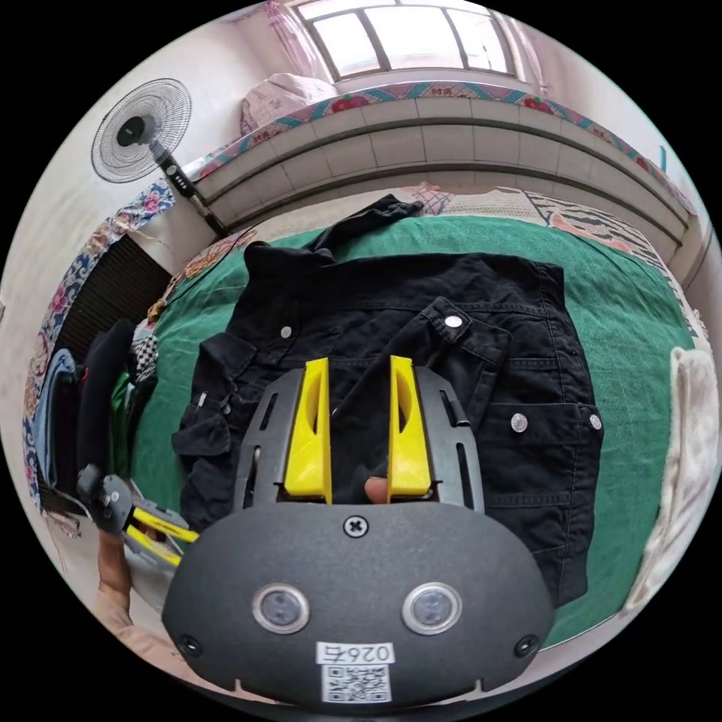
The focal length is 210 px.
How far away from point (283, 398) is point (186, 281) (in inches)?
36.30

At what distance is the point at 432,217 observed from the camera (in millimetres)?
361

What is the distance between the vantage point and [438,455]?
68 mm

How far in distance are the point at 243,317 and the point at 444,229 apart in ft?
1.378

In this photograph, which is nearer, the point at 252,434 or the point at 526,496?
the point at 252,434

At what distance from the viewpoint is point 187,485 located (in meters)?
0.251

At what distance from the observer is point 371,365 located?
0.849ft

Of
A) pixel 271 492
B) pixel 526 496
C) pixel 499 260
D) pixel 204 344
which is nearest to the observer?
pixel 271 492

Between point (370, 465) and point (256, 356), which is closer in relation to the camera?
point (370, 465)

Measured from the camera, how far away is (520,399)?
196 mm

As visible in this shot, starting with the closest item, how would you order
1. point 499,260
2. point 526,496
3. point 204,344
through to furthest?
point 526,496, point 499,260, point 204,344

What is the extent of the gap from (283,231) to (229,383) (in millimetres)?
501

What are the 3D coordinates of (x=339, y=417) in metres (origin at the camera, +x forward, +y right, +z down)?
(0.241, -0.027, 0.059)

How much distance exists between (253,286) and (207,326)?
21.5 cm

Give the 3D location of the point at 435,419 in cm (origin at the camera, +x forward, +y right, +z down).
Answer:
(8.0, 2.9, 2.1)

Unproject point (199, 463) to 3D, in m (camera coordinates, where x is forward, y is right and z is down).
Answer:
(0.268, -0.271, 0.162)

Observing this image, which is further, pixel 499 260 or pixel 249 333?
pixel 249 333

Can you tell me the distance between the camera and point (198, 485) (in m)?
0.249

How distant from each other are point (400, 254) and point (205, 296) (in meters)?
0.578

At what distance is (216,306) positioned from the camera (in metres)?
0.498

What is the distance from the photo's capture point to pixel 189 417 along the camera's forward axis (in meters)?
0.321

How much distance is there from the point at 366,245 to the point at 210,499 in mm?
514

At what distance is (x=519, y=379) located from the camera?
0.202m
